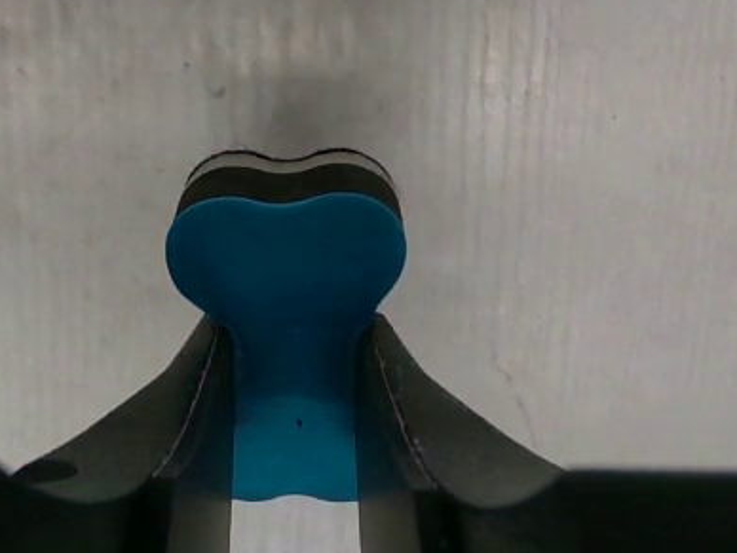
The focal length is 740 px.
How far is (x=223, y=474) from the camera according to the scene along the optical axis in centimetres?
11.0

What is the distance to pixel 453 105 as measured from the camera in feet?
0.59

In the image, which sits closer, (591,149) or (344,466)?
(344,466)

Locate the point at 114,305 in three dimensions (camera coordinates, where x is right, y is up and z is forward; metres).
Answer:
(-0.069, -0.008, 0.195)

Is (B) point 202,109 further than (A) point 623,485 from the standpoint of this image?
Yes

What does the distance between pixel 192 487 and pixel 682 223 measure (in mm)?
150

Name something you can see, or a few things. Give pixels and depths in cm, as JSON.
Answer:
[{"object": "blue eraser", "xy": [287, 255], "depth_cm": 11.9}]

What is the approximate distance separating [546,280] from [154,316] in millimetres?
103

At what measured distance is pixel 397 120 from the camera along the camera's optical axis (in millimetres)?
181

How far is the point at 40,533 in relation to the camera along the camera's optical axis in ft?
0.14

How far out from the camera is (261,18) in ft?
0.57

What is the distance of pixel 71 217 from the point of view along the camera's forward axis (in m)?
0.19

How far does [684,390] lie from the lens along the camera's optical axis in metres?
0.20

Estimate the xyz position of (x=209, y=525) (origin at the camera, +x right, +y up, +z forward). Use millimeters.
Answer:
(-20, -32, 95)

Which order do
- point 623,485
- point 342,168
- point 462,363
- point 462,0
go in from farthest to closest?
1. point 462,363
2. point 462,0
3. point 342,168
4. point 623,485

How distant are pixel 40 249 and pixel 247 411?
3.65 inches

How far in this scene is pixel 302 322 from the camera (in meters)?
0.12
